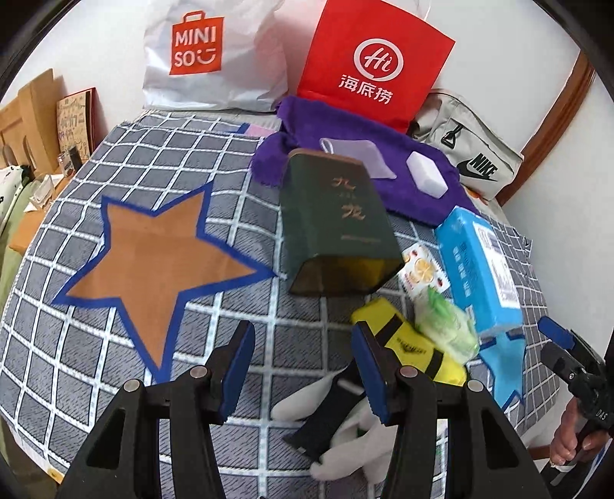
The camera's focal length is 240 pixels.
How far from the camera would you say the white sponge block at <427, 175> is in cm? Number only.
31.7
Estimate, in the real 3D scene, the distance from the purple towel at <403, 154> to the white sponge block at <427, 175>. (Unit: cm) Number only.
9.7
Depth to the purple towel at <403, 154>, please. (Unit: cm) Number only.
38.5
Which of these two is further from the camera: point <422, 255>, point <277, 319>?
point <422, 255>
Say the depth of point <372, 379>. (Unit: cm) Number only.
8.1
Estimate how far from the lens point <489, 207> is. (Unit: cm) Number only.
45.1
